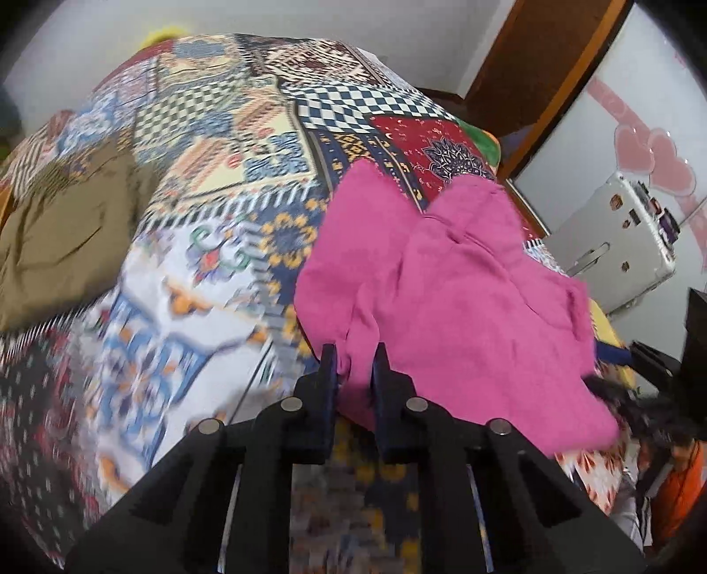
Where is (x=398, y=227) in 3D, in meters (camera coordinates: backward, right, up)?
(-0.169, 0.027, 0.037)

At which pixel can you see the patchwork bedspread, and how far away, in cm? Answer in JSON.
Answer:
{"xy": [212, 186], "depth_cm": 17.7}

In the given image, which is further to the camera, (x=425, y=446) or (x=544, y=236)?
(x=544, y=236)

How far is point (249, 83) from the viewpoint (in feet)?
0.849

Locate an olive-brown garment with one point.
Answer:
[58,247]

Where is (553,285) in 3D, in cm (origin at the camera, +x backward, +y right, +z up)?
(-18.6, 16.8, -0.1)

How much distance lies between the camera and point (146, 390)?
0.372 ft

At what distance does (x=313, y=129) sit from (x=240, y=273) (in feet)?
0.503

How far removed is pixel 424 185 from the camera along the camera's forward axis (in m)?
0.239

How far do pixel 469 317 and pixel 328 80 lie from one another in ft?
1.205

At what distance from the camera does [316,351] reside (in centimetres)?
13.3

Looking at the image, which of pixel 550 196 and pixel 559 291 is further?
pixel 550 196

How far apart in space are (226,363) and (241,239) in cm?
8.7

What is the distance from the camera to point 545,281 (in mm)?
188

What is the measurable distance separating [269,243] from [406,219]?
0.095 meters

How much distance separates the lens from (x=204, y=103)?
0.955ft

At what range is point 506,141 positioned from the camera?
1348 millimetres

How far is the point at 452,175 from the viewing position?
274 millimetres

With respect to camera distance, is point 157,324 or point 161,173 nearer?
point 157,324
